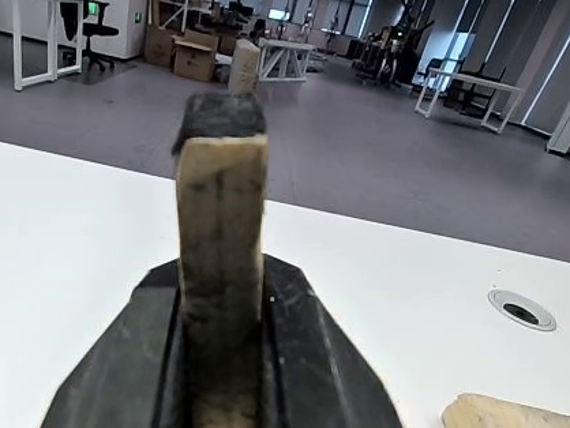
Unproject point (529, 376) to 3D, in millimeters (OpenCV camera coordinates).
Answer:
(180, 122, 322)

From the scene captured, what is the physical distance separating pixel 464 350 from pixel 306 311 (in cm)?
30.4

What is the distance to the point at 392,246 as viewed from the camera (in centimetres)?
47.0

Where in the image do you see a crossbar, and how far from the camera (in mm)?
(224, 226), 60 mm

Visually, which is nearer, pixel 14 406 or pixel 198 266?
pixel 198 266

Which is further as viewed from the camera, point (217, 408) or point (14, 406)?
point (14, 406)

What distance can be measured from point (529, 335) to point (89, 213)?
15.88 inches

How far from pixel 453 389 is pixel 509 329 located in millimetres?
125

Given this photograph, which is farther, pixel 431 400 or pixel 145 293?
pixel 431 400

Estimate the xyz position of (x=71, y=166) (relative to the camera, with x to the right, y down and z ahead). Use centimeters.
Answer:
(-23.4, -5.2, 43.5)

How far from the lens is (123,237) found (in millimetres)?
342

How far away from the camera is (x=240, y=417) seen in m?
0.073

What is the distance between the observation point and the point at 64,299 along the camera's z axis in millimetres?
259

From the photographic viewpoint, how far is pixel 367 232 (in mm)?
484

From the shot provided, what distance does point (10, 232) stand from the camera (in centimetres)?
30.5

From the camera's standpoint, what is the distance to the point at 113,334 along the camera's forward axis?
62 mm

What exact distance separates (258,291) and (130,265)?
0.898 ft

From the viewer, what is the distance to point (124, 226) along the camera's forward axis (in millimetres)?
359
